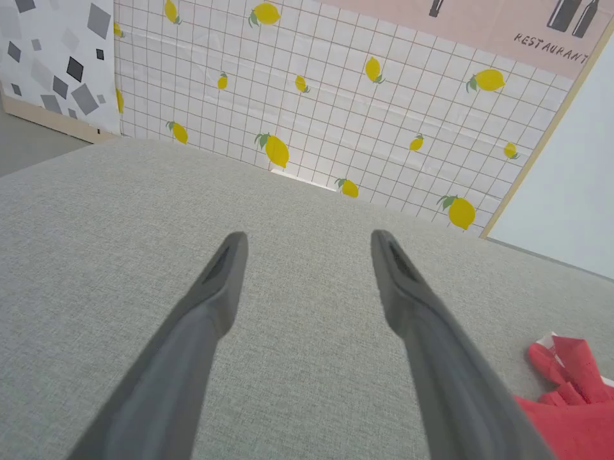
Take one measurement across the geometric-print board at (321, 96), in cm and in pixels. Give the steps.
Physical size ≈ 115.6 cm
Opposite edges: (116, 38), (528, 156)
Size in the image = √((528 − 116)² + (156 − 38)²) = 429 px
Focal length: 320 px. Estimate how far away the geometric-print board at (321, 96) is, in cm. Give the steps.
Depth = focal length × physical size / size in the image = 320 × 115.6 / 429 = 86.2 cm
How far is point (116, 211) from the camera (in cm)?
30.3
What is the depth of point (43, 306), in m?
0.205
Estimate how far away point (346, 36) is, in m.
0.758
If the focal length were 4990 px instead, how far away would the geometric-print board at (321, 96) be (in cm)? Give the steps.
Depth = focal length × physical size / size in the image = 4990 × 115.6 / 429 = 1344.6 cm
